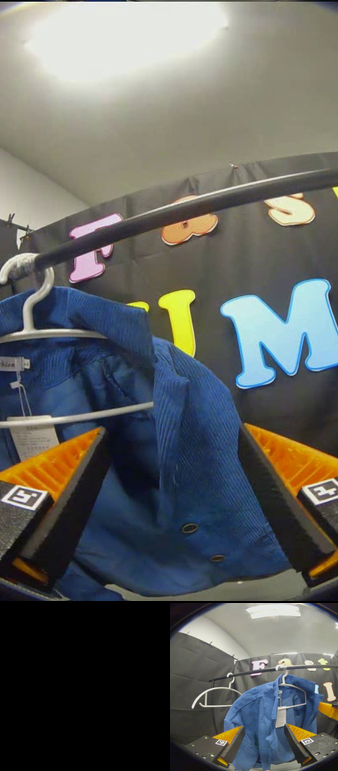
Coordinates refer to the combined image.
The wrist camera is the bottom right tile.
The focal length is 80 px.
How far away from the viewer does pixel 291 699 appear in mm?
265

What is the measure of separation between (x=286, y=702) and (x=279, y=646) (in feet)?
8.89

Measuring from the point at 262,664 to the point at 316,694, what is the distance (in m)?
1.04

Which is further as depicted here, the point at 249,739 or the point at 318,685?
the point at 318,685

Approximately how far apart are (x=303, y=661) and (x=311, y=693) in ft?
2.89

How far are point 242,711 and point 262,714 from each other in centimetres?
5.9

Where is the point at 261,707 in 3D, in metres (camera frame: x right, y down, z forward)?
(0.020, 0.064, 0.197)

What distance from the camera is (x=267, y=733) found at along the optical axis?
0.514 ft

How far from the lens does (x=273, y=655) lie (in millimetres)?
1144

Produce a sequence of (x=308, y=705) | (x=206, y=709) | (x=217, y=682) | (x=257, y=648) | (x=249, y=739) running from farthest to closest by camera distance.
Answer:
1. (x=257, y=648)
2. (x=217, y=682)
3. (x=206, y=709)
4. (x=308, y=705)
5. (x=249, y=739)

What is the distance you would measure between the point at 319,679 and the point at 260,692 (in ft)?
2.93

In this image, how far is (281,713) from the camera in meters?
0.25

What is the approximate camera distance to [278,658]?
107.2 centimetres

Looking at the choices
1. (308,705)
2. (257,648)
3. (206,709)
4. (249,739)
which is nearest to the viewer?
(249,739)

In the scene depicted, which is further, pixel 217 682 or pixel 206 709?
pixel 217 682

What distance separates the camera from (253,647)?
2.49 m

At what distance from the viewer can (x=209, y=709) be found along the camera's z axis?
2.582ft

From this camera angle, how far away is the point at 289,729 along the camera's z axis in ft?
0.35

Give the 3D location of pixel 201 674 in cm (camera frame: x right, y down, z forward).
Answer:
(-69.6, -18.4, 79.5)

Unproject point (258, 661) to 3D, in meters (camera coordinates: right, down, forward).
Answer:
(0.062, -0.502, 1.210)

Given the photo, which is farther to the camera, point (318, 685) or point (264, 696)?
point (318, 685)

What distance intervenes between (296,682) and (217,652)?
1325 mm

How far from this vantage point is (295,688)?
0.907ft
